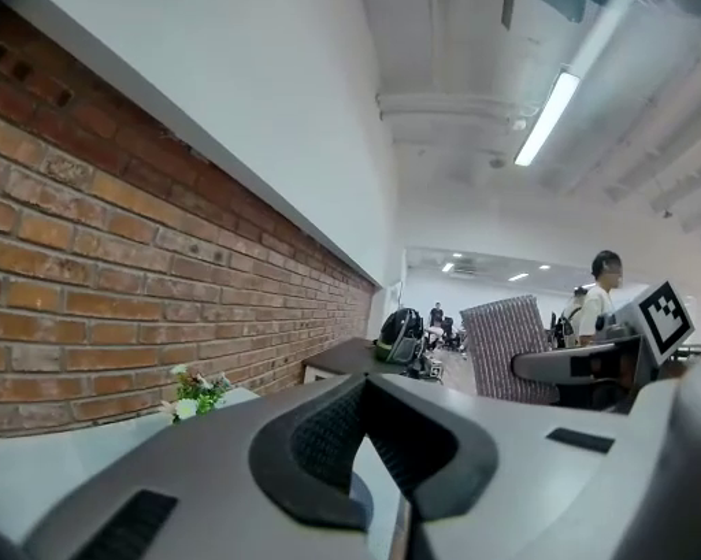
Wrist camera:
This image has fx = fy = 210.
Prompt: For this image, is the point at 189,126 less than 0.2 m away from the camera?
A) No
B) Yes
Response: A

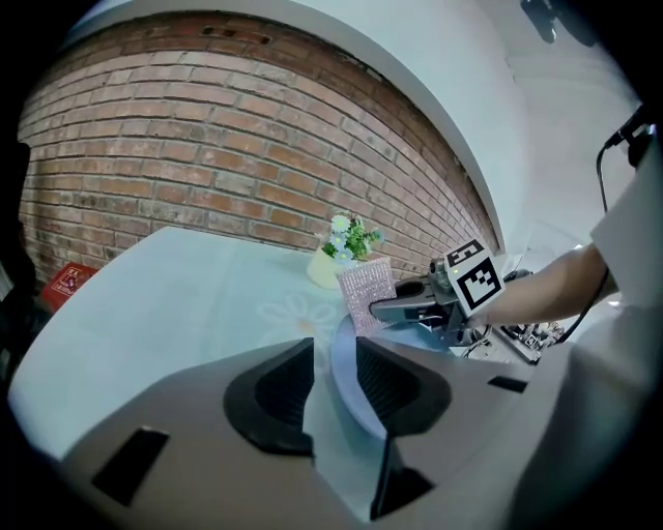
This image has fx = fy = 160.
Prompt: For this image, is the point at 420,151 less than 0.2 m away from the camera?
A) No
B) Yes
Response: A

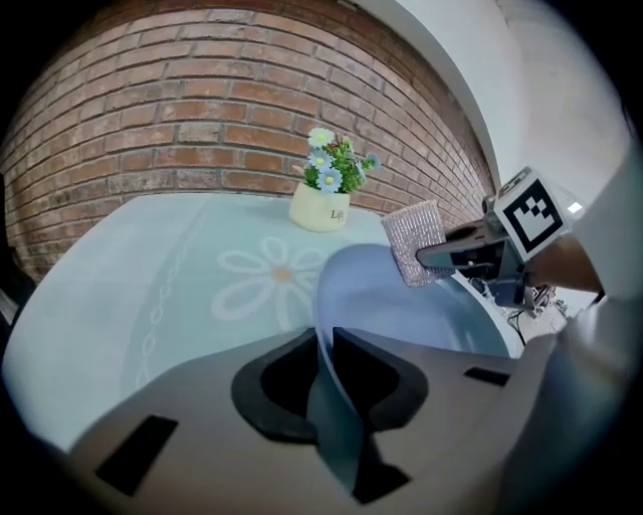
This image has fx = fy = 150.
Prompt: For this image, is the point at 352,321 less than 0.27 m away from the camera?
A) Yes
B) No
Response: A

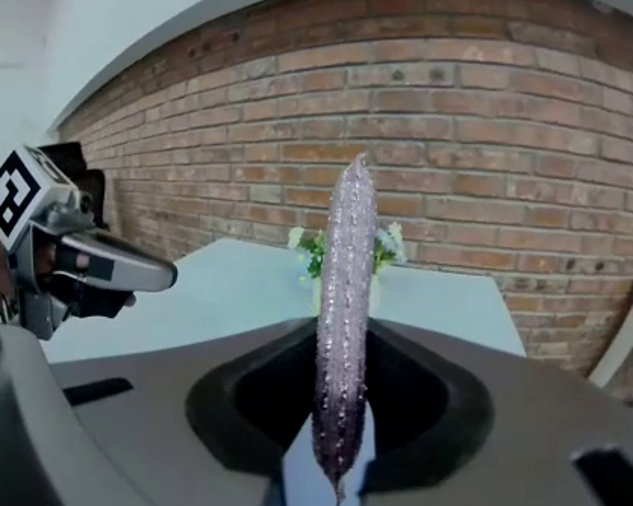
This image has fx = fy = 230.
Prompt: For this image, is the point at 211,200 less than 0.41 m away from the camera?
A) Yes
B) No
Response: B

